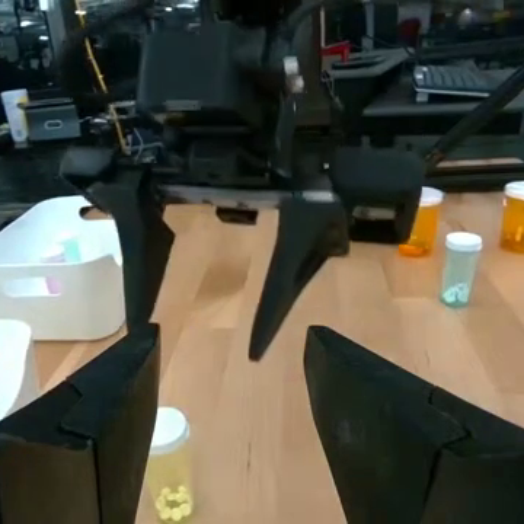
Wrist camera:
**Question:** To point the jaws dead-on at the bottle at pixel x=166, y=469, how much should they move horizontally and vertically in the end effector's frame in inches? Return JSON. Count right and down as positive.
**Answer:** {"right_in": -1.0, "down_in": 5.1}

**Question:** In the direction the gripper is pointing, how far off is the bottle at pixel x=166, y=469 in inches? Return JSON.
**Answer:** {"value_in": 3.9}

